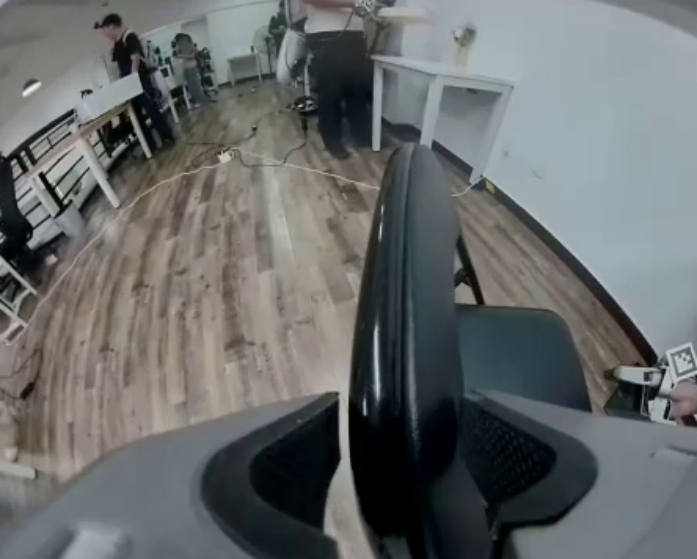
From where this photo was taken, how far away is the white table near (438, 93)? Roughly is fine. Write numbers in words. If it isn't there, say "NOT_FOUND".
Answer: ninety-six centimetres
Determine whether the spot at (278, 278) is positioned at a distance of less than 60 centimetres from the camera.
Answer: no
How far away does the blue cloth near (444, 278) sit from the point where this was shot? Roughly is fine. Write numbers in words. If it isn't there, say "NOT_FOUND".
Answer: NOT_FOUND
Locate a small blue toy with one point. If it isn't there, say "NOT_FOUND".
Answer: NOT_FOUND
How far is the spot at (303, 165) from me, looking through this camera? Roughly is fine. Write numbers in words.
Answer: one hundred eighty-two centimetres
